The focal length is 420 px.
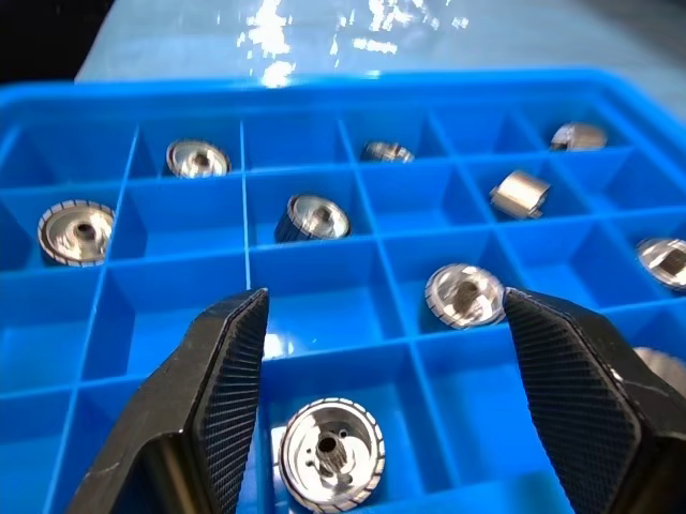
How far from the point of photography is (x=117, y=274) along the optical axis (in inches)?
6.48

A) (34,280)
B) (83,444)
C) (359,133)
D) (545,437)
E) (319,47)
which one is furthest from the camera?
(319,47)

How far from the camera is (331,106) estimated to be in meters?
0.232

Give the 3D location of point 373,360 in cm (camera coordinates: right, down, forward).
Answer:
(1.3, 3.7, 15.0)

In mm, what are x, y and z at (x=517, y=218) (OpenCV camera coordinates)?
(91, -19, 210)

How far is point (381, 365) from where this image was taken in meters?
0.153

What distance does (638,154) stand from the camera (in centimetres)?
23.2

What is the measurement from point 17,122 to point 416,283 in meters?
0.209

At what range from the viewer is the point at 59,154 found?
0.219 m

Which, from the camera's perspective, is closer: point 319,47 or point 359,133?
point 359,133

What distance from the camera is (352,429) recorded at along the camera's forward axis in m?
0.137

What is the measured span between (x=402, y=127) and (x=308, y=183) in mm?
76

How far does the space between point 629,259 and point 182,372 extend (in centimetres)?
19.5

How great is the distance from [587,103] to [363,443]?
246 mm

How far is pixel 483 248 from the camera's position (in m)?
0.192

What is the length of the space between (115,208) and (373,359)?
13.9cm

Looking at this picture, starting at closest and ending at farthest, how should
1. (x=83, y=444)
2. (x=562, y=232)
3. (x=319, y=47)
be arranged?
(x=83, y=444) → (x=562, y=232) → (x=319, y=47)

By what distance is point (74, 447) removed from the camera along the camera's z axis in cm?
12.2

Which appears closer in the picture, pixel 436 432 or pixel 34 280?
pixel 436 432

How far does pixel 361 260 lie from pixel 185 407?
0.423 feet

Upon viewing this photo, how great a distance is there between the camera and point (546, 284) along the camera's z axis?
0.676ft

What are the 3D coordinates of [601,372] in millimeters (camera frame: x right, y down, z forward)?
(43, 18, 66)

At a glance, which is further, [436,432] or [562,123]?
[562,123]
